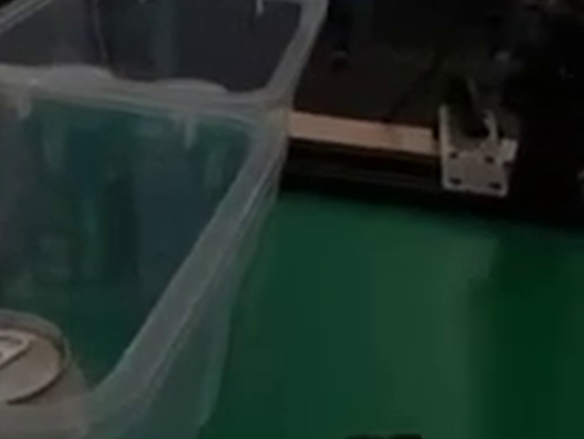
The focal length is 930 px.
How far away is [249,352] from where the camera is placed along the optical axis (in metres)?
0.529

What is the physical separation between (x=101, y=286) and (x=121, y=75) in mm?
222

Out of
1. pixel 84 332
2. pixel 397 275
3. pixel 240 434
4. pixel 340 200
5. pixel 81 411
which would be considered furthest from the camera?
pixel 340 200

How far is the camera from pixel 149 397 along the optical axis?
0.261m

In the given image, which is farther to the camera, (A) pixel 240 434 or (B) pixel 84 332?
(B) pixel 84 332

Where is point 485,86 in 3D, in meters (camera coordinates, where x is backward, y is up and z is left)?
(-0.864, 0.119, -0.177)

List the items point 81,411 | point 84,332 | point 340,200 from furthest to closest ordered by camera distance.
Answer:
point 340,200
point 84,332
point 81,411

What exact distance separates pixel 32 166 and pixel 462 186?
13.88 inches

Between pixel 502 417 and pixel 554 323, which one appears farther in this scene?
pixel 554 323

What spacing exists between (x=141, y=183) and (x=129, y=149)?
0.071ft

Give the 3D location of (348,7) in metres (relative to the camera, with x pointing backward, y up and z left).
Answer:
(-3.341, 0.736, -0.199)

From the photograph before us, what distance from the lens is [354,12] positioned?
10.957ft

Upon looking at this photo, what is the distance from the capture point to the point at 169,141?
0.474 m

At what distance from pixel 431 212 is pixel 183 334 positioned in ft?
1.512

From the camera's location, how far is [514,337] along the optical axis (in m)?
0.566

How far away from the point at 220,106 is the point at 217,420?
159mm

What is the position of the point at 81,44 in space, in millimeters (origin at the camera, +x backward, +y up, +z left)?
(-664, 121, 148)

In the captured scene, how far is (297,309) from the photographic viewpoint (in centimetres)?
57.6

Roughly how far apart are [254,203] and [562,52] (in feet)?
1.198

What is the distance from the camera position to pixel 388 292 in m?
0.605

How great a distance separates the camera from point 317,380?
1.667ft

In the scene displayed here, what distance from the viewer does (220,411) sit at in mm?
477

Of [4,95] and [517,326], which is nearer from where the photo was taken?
[4,95]
